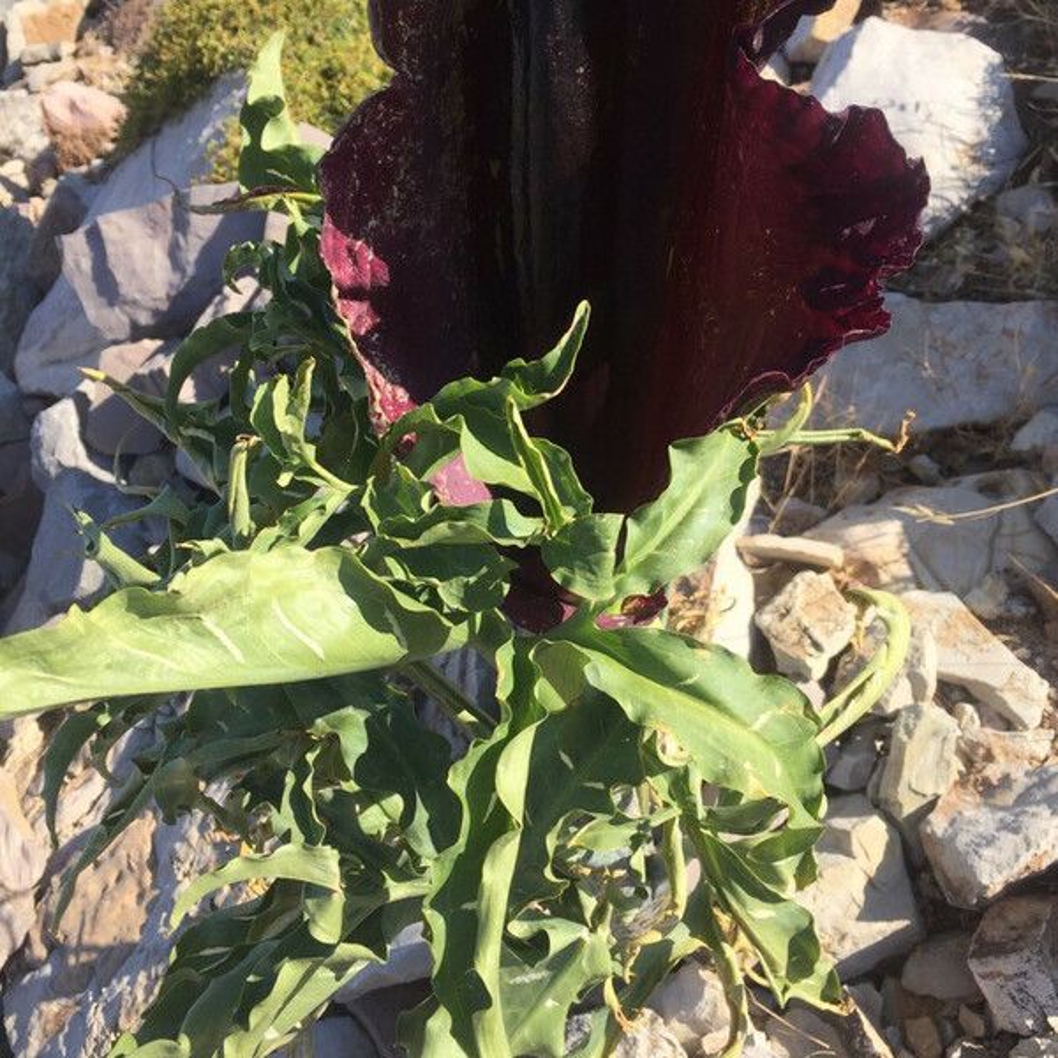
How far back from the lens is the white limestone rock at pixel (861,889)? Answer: 1186 millimetres.
